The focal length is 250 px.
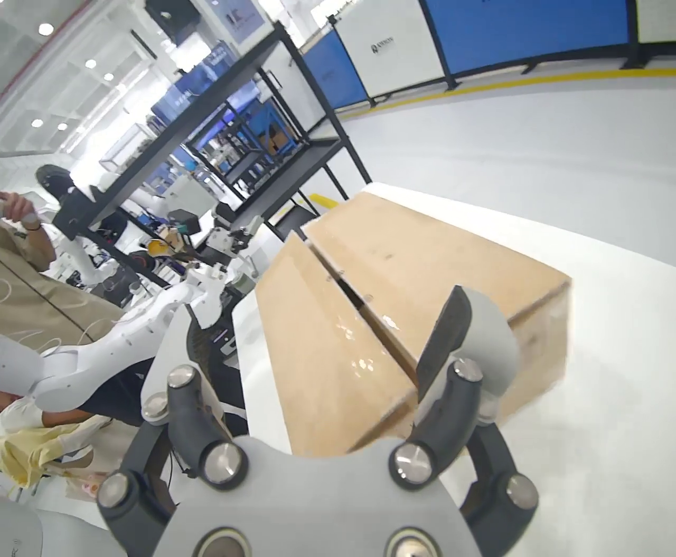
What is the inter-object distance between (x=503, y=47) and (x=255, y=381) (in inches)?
111.98

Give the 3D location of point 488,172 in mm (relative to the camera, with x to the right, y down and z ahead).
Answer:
(946, -619, 1462)

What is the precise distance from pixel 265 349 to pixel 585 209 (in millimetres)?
1376

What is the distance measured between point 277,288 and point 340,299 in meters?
0.134

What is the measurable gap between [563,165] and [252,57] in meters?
1.479

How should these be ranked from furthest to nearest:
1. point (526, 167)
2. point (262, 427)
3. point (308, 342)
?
1. point (526, 167)
2. point (262, 427)
3. point (308, 342)

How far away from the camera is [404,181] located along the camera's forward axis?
191.3cm

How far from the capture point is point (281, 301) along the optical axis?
1.093ft

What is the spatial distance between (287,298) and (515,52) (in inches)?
107.80

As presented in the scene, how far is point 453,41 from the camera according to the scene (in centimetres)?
206.9

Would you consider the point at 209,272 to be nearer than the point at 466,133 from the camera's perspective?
Yes

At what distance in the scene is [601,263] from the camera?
290 mm

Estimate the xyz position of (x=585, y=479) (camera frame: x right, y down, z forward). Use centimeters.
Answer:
(22.9, 17.9, 20.2)

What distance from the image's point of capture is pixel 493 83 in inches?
79.97

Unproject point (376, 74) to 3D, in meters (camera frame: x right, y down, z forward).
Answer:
(0.554, -2.400, 2.890)

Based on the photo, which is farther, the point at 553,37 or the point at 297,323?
the point at 553,37

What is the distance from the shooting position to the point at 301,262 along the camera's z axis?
356mm

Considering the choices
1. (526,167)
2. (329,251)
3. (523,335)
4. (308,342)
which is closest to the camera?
(523,335)

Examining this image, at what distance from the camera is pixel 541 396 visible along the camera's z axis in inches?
10.16

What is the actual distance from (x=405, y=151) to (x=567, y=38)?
130.3cm

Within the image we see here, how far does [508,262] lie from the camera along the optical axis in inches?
7.33

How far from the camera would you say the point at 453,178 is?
1611 millimetres

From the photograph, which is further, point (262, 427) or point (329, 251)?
point (262, 427)
